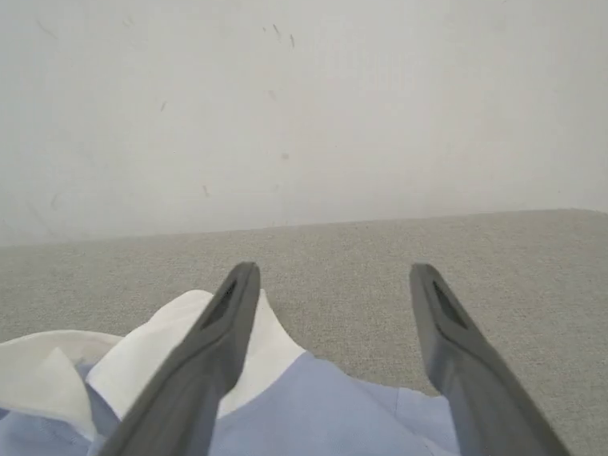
Operator: Between the shirt at 308,441 and the surface at 213,161, what's the distance? In centimetres, please. Number only.
Robot: 44.0
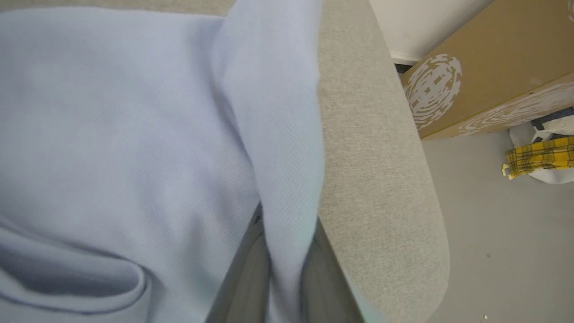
Operator: Between the surface at 354,122 and the surface at 344,106, what's the distance? In centimetres, please. Number only.
Robot: 2.1
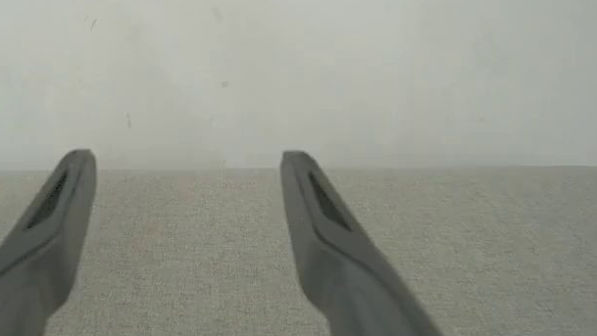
Operator: Between the surface at 23,267 and the surface at 549,199, what's the distance? In centimetres, please. Number only.
Robot: 47.8
